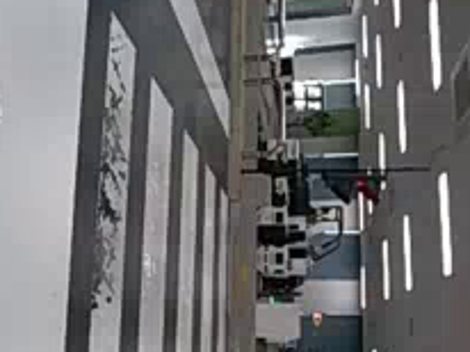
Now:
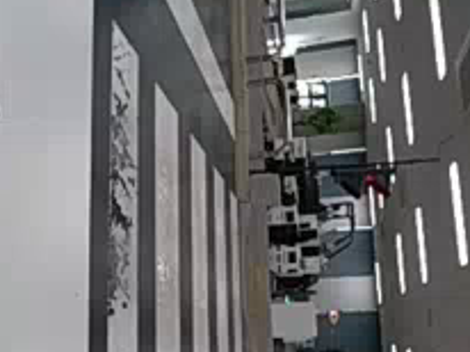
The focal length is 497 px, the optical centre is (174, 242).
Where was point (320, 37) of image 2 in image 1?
[319, 40]
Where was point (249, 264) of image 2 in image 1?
[236, 263]
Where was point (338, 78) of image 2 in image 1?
[335, 82]
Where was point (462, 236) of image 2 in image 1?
[447, 246]
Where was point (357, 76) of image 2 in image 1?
[353, 81]
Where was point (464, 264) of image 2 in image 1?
[448, 273]
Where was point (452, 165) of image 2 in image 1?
[442, 176]
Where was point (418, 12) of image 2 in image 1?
[417, 20]
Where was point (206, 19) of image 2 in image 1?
[206, 15]
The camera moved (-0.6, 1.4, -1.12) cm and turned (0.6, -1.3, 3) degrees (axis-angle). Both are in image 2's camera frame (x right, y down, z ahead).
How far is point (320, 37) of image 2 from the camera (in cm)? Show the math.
In image 1: (319, 40)
Lens distortion: small
Without the rotation = (319, 40) rotated by (-0.6, 1.3, -3) degrees = (320, 37)
Parallax in x = 320 - 320 = 0 px, too small to triangulate
Depth ~ 1264.2 cm
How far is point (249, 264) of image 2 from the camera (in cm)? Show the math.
In image 1: (236, 263)
Lens distortion: small
Without the rotation = (236, 263) rotated by (-0.6, 1.3, -3) degrees = (249, 265)
Parallax in y = 265 - 264 = 1 px, too small to triangulate
Depth ~ 705.3 cm
